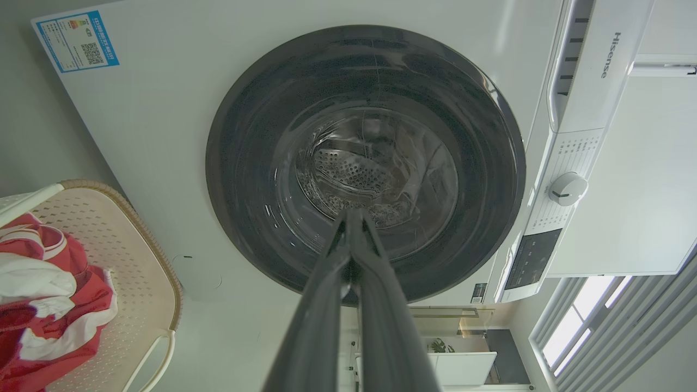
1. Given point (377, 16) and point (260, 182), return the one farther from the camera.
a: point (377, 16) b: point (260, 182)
b
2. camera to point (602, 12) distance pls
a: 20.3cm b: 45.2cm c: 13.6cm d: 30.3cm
d
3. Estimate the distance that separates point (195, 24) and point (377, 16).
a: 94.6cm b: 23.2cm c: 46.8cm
b
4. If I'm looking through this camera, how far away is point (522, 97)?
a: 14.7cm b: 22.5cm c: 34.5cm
c
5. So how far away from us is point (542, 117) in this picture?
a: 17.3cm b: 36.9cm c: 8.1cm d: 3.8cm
b
